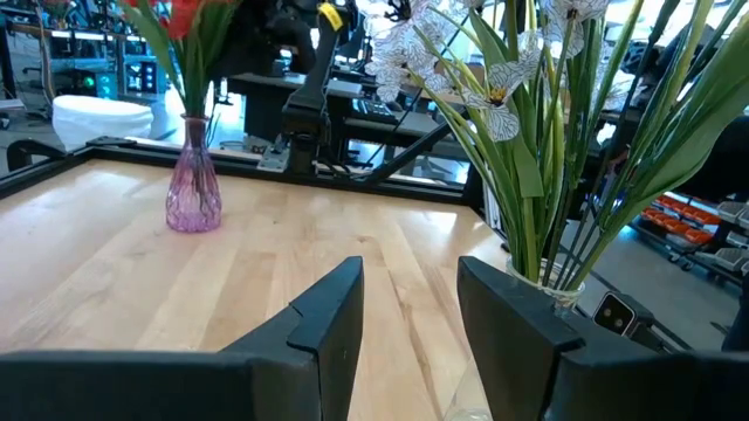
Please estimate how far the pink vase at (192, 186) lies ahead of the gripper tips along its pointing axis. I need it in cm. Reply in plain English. 36.6 centimetres or so.
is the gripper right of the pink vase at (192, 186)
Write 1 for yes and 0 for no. 1
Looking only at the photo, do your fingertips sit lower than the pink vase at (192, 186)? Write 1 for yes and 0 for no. 1.
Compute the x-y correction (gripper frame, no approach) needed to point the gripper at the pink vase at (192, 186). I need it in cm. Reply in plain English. Shift 24.7 centimetres left and 7.5 centimetres down.
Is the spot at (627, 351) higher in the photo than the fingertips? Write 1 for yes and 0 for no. 0.
